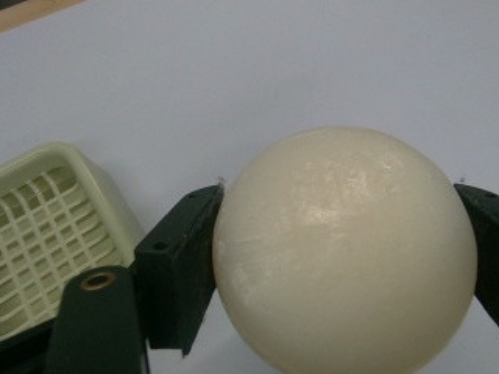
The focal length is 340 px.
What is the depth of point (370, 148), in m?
0.081
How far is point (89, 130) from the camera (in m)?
0.238
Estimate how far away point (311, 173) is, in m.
0.079
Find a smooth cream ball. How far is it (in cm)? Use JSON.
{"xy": [345, 259], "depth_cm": 7.0}
